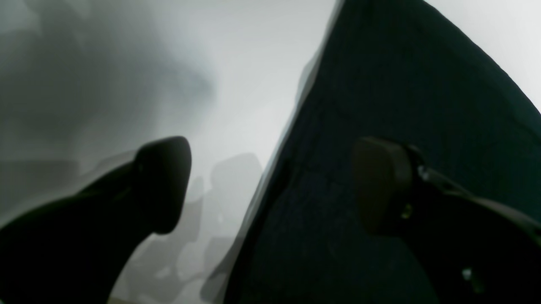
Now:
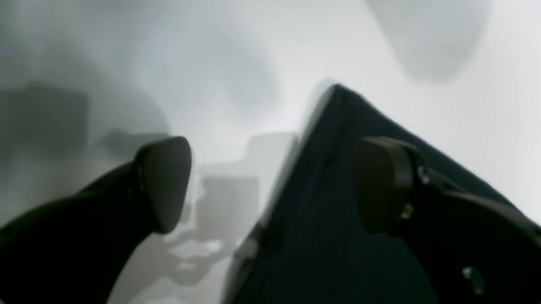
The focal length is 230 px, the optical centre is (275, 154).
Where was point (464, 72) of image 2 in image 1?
out of view
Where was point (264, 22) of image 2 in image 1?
out of view
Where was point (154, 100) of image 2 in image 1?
out of view
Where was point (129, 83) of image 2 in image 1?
out of view
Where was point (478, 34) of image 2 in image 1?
out of view
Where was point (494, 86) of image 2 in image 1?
out of view
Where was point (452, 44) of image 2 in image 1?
out of view
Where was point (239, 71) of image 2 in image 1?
out of view
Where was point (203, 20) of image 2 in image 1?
out of view
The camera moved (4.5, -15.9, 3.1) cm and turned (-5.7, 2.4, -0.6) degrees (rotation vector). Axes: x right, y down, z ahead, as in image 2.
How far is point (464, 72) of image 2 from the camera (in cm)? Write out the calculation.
Match in image 1: out of view, so can't triangulate
Depth ≈ 19.7 cm
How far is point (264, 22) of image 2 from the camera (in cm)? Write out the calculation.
Match in image 1: out of view, so can't triangulate
Depth ≈ 15.5 cm
